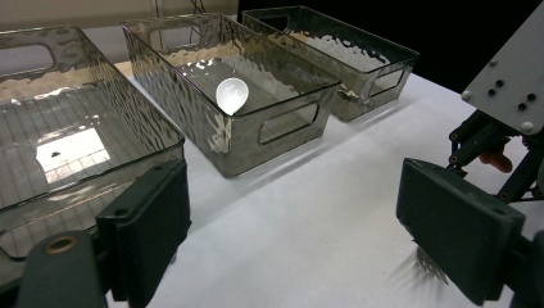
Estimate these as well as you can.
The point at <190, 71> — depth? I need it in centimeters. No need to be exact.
roughly 44 cm
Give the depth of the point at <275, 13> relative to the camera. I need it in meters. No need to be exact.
roughly 0.52 m
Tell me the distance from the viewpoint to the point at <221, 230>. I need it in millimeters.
roughly 237 mm
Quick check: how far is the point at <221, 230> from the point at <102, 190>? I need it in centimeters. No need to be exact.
roughly 10 cm
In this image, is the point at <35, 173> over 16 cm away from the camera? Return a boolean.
true
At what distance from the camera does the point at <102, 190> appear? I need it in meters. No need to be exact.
roughly 0.18 m
